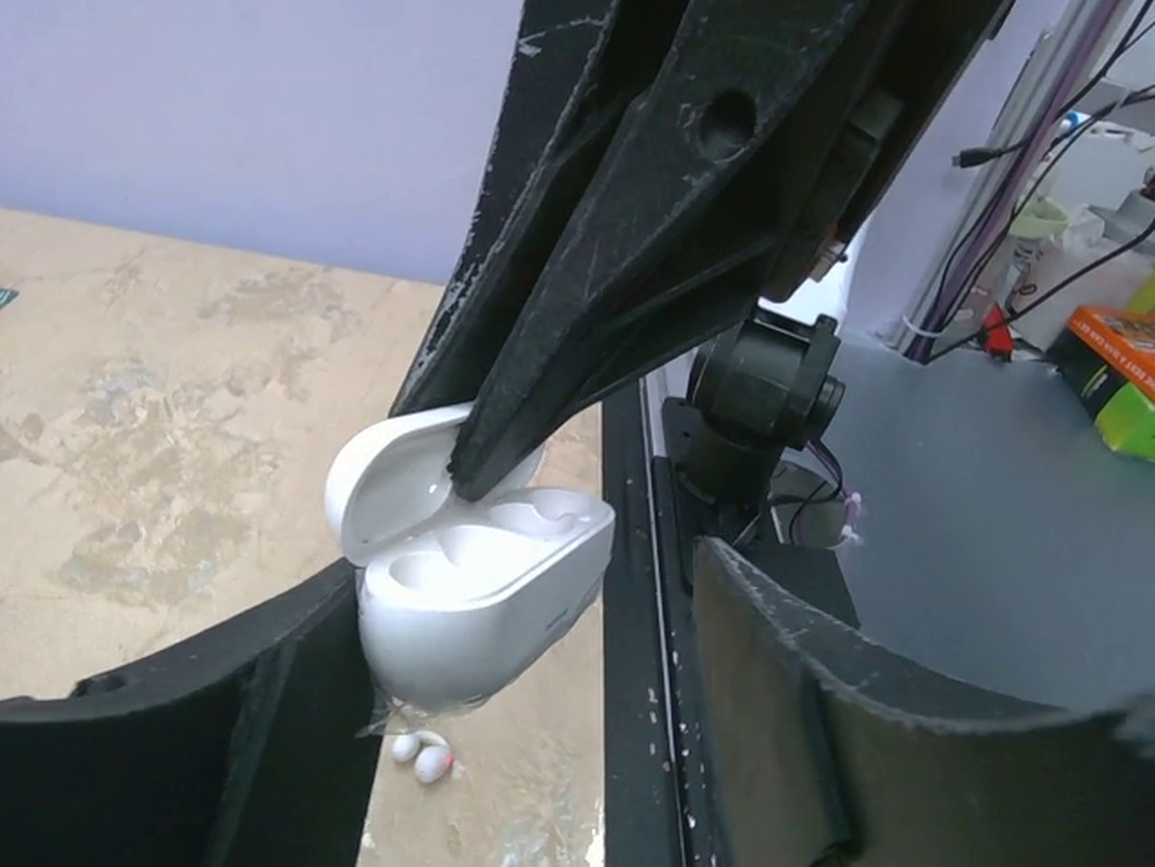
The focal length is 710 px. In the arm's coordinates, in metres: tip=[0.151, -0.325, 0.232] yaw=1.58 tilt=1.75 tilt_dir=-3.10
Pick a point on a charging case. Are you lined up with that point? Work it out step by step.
Charging case: at (471, 587)
Going straight down, the gripper lands at: (550, 555)
Gap right in the image ~ -0.014 m
Gap up in the image ~ -0.029 m
Image right, in the arm's axes = (cos(yaw), sin(yaw)) = (cos(1.58), sin(1.58)) = (-0.009, 1.000)
Image up, in the arm's axes = (-sin(yaw), cos(yaw)) = (-1.000, -0.009)
Move = gap right * image right + gap up * image up = -0.014 * (-0.009, 1.000) + (-0.029) * (-1.000, -0.009) = (0.029, -0.014) m
New position = tip + move = (0.151, -0.325) + (0.029, -0.014) = (0.180, -0.339) m
Distance to move = sqrt(0.029**2 + (-0.014)**2) = 0.032 m
Lined up (within 0.02 m)? 0.032 >= 0.02, so no
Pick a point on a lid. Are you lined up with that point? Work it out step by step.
Lid: at (387, 483)
Going straight down, the gripper lands at: (550, 555)
Gap right in the image ~ -0.030 m
Gap up in the image ~ -0.016 m (as if seen from straight overhead; perspective puts the point's pixel above the landing spot)
Image right, in the arm's axes = (cos(yaw), sin(yaw)) = (cos(1.58), sin(1.58)) = (-0.009, 1.000)
Image up, in the arm's axes = (-sin(yaw), cos(yaw)) = (-1.000, -0.009)
Move = gap right * image right + gap up * image up = -0.030 * (-0.009, 1.000) + (-0.016) * (-1.000, -0.009) = (0.016, -0.030) m
New position = tip + move = (0.151, -0.325) + (0.016, -0.030) = (0.167, -0.355) m
Distance to move = sqrt(0.016**2 + (-0.030)**2) = 0.034 m
Lined up (within 0.02 m)? 0.034 >= 0.02, so no
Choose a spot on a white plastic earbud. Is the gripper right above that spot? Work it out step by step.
White plastic earbud: at (426, 745)
Going straight down, the gripper lands at: (550, 555)
Gap right in the image ~ -0.033 m
Gap up in the image ~ 0.074 m (as if seen from straight overhead; perspective puts the point's pixel below the landing spot)
Image right, in the arm's axes = (cos(yaw), sin(yaw)) = (cos(1.58), sin(1.58)) = (-0.009, 1.000)
Image up, in the arm's axes = (-sin(yaw), cos(yaw)) = (-1.000, -0.009)
Move = gap right * image right + gap up * image up = -0.033 * (-0.009, 1.000) + 0.074 * (-1.000, -0.009) = (-0.074, -0.034) m
New position = tip + move = (0.151, -0.325) + (-0.074, -0.034) = (0.077, -0.359) m
Distance to move = sqrt((-0.074)**2 + (-0.034)**2) = 0.081 m
Lined up (within 0.02 m)? 0.081 >= 0.02, so no
